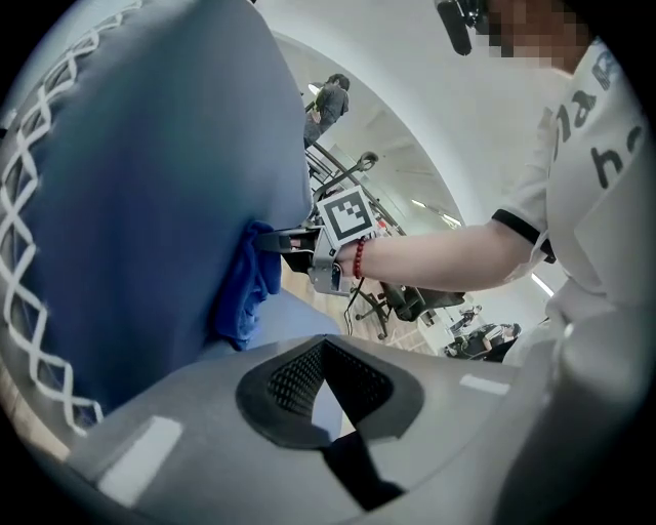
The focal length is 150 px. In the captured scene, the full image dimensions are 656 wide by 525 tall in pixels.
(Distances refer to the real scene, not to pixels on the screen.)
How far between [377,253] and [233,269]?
0.227m

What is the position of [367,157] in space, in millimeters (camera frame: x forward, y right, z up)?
(1175, 375, 898)

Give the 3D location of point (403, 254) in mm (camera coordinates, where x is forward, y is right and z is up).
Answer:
(208, 113, 8)

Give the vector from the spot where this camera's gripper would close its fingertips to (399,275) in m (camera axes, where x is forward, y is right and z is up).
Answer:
(0.106, 0.103, 0.031)

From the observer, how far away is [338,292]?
0.812 feet

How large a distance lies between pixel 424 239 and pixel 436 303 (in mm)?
1655

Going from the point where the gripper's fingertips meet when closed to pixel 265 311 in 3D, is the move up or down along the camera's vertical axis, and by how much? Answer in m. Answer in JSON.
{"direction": "down", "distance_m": 0.093}

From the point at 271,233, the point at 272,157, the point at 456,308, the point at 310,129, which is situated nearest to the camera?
the point at 272,157

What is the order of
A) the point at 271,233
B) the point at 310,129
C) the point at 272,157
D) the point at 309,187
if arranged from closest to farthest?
the point at 272,157 → the point at 271,233 → the point at 309,187 → the point at 310,129

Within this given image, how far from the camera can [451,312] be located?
1.626m

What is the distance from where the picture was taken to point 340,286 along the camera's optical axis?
0.250 m

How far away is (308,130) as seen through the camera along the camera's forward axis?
4.016 feet

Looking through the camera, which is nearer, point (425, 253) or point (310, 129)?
point (425, 253)

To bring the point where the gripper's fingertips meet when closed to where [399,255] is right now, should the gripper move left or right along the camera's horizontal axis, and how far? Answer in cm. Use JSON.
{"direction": "right", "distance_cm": 10.0}

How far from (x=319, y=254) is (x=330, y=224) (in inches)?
1.74

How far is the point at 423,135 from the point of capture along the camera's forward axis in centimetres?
180.1

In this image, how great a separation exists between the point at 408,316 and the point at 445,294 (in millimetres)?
481

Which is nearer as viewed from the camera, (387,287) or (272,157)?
(272,157)

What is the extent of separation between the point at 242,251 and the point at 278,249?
0.204 ft

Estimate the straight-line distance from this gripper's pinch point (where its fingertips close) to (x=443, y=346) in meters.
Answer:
2.049

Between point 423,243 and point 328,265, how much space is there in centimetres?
14.3

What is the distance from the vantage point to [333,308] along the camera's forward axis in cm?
140.8

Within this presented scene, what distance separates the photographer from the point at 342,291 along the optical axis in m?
0.249

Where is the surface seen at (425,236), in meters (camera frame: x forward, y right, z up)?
(0.207, 0.153, 0.036)

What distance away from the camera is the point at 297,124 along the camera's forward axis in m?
0.186

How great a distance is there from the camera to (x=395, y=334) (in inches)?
74.32

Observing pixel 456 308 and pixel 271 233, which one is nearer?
pixel 271 233
